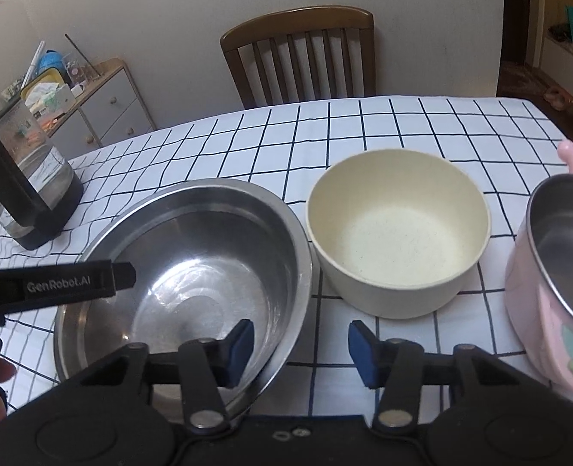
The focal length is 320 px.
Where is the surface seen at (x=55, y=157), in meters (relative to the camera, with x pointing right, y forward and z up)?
(-0.309, 0.337, 0.105)

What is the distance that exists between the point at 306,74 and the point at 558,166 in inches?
33.59

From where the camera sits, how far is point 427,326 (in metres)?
0.180

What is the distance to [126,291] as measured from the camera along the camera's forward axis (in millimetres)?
228

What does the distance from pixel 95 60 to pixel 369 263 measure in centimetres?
120.2

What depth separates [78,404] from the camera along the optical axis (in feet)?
0.168

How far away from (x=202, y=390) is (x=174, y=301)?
0.596 feet

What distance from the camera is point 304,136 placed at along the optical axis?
0.340 meters

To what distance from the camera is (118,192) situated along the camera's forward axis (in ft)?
1.171

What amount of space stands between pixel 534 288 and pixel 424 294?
0.189 feet

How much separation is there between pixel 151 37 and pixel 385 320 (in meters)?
1.090

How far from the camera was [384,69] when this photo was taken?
902mm

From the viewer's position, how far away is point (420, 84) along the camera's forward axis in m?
0.923

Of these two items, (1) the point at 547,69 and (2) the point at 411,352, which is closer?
(2) the point at 411,352

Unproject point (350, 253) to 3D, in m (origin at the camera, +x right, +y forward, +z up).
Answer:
(0.046, 0.228, -0.014)

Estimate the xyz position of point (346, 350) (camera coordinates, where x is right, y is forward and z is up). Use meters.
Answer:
(0.036, 0.182, -0.071)

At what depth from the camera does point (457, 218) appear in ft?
0.648

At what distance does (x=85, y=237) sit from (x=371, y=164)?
0.314m

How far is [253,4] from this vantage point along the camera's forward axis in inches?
30.46

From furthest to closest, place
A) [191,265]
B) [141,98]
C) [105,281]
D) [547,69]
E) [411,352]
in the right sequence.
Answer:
[547,69], [141,98], [191,265], [105,281], [411,352]

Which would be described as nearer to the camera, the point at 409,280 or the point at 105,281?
the point at 105,281

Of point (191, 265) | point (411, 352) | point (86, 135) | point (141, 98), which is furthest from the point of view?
point (141, 98)

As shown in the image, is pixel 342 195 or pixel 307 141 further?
pixel 307 141
